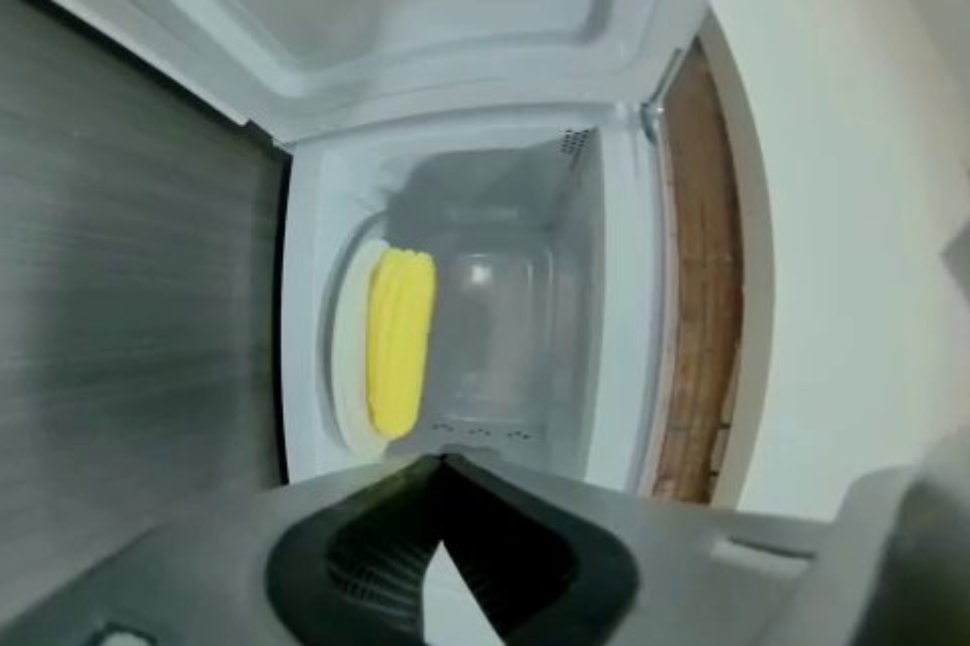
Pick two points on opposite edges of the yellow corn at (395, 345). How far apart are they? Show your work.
Real span: about 14.7 cm
Edge pixels: (384, 435), (407, 252)
Apparent span = sqrt((407 - 384)^2 + (435 - 252)^2) = 184 px
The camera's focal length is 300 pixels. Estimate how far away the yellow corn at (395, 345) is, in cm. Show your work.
Depth = focal length * real span / apparent span = 300 * 14.7 / 184 = 24.0 cm
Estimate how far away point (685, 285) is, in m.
0.55
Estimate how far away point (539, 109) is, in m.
0.14
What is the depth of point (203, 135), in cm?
12.9
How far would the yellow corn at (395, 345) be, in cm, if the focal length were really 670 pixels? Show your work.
Depth = focal length * real span / apparent span = 670 * 14.7 / 184 = 53.5 cm
